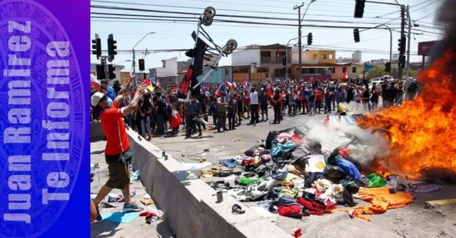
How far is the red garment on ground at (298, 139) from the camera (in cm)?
908.6
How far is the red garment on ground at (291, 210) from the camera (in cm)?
536.3
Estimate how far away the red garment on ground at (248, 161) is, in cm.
844.5
